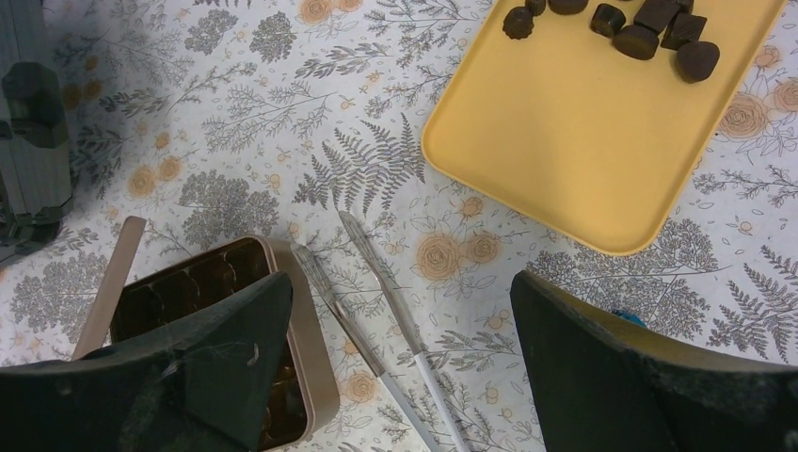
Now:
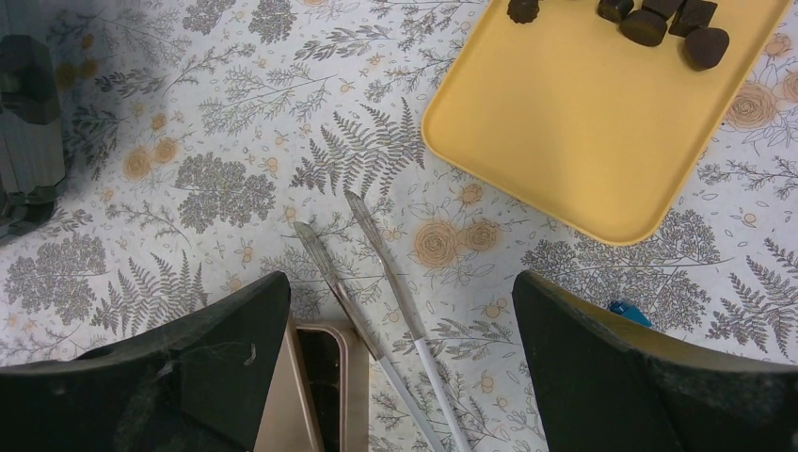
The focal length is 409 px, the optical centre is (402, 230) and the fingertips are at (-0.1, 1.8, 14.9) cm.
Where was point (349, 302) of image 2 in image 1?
[347, 319]
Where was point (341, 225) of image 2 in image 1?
[343, 240]
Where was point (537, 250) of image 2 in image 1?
[538, 261]
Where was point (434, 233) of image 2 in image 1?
[436, 246]
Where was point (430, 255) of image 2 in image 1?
[432, 268]
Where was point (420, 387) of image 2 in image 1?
[425, 399]
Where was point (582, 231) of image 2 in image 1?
[582, 241]
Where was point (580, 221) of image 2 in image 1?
[579, 232]
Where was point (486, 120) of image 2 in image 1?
[484, 134]
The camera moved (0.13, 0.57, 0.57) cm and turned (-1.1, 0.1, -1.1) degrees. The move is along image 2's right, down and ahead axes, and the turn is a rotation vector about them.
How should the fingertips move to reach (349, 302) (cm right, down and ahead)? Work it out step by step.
In image 1: (347, 319)
Lens distortion: small
With the camera's turn undone = (347, 319) rotated by (1.1, -0.1, 1.1) degrees = (345, 310)
Shift in y = 310 − 302 = 8 px, too small to triangulate
Depth ≈ 37.7 cm
Right of the camera = (x − centre x) × depth / focal length = (349 − 402) × 37.7 / 409 = -4.9 cm
Down from the camera = (y − centre y) × depth / focal length = (302 − 230) × 37.7 / 409 = 6.6 cm
Offset = (right, down, depth) − fingertips = (-4.9, 6.6, 37.7) − (-0.1, 1.8, 14.9) = (-4.8, 4.8, 22.8) cm
Would the fingertips close on that exact spot? no
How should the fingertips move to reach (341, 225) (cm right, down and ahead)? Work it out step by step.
In image 1: (343, 240)
Lens distortion: small
With the camera's turn undone = (343, 240) rotated by (1.1, -0.1, 1.1) degrees = (342, 231)
Shift in y = 231 − 225 = 6 px, too small to triangulate
Depth ≈ 40.1 cm
Right of the camera = (x − centre x) × depth / focal length = (341 − 402) × 40.1 / 409 = -6.0 cm
Down from the camera = (y − centre y) × depth / focal length = (225 − 230) × 40.1 / 409 = -0.5 cm
Offset = (right, down, depth) − fingertips = (-6.0, -0.5, 40.1) − (-0.1, 1.8, 14.9) = (-5.9, -2.3, 25.2) cm
Would the fingertips close on that exact spot? no
